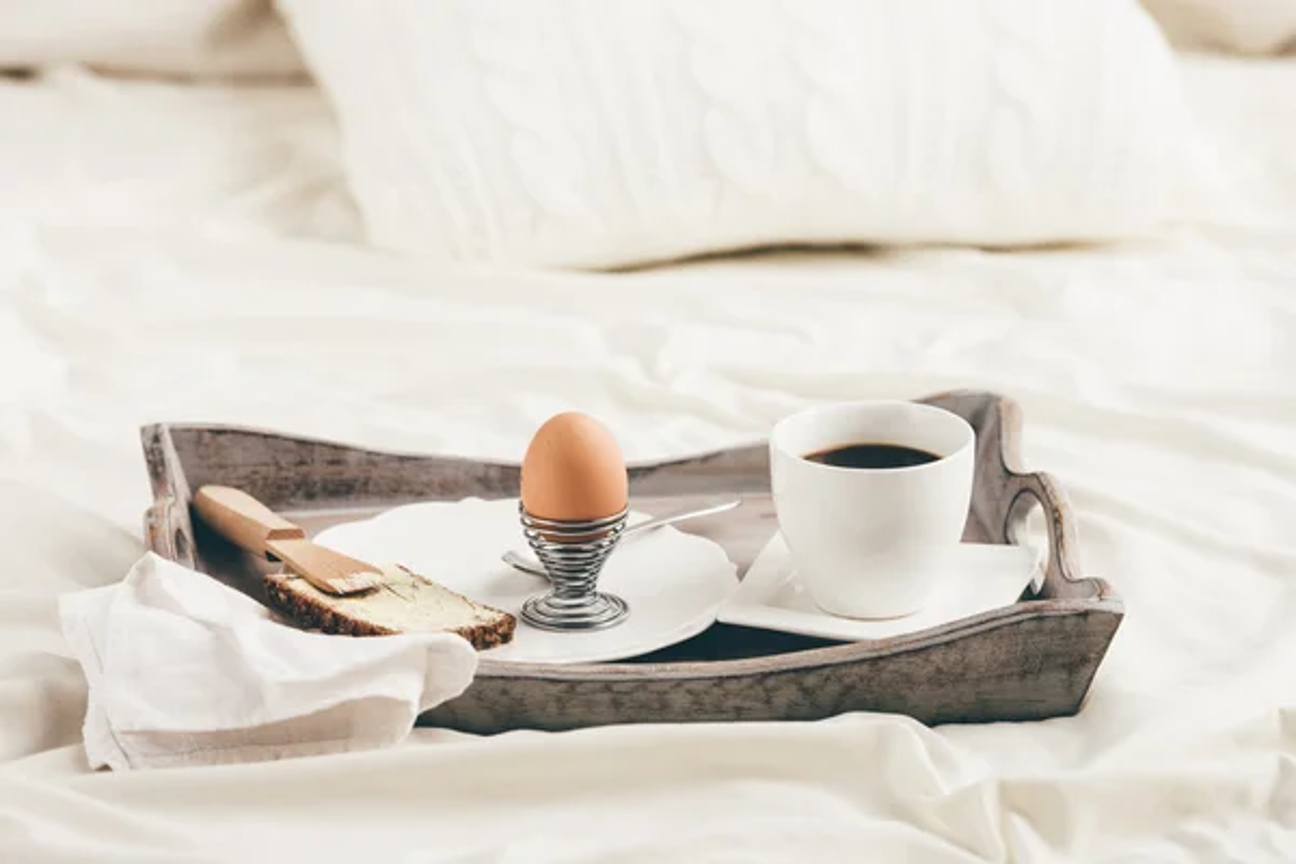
**Question:** What's the spatial distance between the spoon at [629, 532] and the white cloth napkin at [240, 675]? (in centimeters) Round it.
**Answer:** 21 centimetres

**Question:** How do the slice of toast at [392, 610] and point [783, 398] compare, which is closer to the camera?
**Answer:** the slice of toast at [392, 610]

**Question:** 50 centimetres — is point [945, 698] closer than that to the camera?
**Answer:** no

**Question:** how far is point [945, 698] from the slice of toast at [392, 610] in real life
(in centimeters) Round it.
**Answer:** 22 centimetres

